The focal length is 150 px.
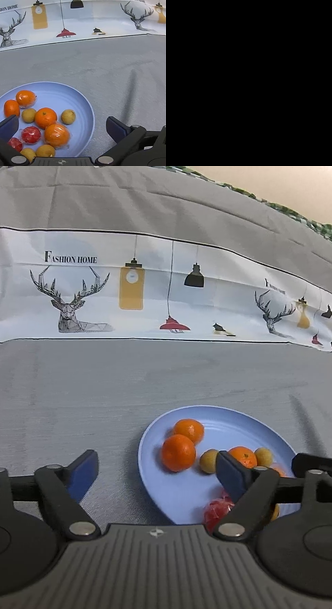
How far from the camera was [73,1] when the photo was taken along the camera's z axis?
22.36 inches

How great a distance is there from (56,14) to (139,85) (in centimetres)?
45.9

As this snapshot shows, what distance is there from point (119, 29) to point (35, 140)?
0.583m

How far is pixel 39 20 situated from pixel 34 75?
0.331 meters

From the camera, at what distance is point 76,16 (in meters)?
0.603

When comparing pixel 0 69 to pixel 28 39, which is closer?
pixel 0 69

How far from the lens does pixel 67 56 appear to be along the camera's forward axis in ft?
1.478

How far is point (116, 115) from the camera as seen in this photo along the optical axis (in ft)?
0.909

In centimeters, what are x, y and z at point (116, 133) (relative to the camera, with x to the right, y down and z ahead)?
(2.8, 4.1, 11.4)

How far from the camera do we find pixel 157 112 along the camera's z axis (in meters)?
0.278

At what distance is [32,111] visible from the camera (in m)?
0.252

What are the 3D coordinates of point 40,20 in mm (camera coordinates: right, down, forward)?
(-177, -272, 583)

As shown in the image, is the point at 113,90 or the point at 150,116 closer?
the point at 150,116

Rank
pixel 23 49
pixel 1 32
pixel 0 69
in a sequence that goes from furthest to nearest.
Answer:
pixel 1 32
pixel 23 49
pixel 0 69

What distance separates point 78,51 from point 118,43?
0.164 metres

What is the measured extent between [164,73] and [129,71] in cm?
11.4

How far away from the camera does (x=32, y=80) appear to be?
360mm

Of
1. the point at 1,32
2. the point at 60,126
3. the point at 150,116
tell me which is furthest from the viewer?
the point at 1,32

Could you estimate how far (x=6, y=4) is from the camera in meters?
0.516

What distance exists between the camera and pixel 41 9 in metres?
0.563

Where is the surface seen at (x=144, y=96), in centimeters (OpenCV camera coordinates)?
(14.0, 3.1, 31.3)

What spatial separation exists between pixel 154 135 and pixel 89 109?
180mm

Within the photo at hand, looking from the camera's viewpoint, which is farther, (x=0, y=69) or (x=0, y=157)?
(x=0, y=69)
